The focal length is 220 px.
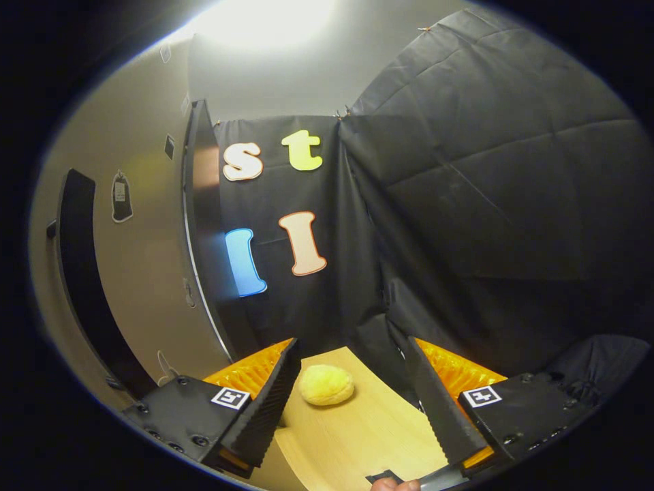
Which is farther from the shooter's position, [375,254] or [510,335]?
[375,254]

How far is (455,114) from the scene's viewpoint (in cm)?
41.5

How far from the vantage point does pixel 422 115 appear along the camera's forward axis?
0.531m

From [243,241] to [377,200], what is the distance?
61.7 cm

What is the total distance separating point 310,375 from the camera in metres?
0.549

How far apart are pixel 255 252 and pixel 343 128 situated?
901mm

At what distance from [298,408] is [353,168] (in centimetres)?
120.8

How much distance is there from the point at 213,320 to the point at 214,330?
0.074 feet

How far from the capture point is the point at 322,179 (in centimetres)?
107.7

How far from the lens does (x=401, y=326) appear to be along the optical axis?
0.950 meters

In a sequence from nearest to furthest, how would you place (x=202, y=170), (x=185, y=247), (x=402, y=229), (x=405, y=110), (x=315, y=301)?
(x=185, y=247)
(x=202, y=170)
(x=405, y=110)
(x=402, y=229)
(x=315, y=301)

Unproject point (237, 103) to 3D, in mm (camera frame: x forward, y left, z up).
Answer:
(937, 548, 920)

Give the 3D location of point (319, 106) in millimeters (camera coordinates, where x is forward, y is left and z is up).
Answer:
(1125, 75, 990)

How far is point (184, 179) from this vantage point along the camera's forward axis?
320 millimetres

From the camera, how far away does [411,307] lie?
92.3 cm

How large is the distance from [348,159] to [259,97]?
0.731 m

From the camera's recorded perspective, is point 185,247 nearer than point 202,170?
Yes

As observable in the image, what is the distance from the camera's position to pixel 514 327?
419 millimetres

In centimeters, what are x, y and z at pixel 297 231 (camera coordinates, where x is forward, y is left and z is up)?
(100.2, 13.8, 7.3)

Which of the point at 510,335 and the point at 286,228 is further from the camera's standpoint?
the point at 286,228

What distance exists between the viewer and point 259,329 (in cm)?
87.8

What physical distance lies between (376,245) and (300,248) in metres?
0.369

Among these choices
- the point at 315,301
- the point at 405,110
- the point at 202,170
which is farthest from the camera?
the point at 315,301
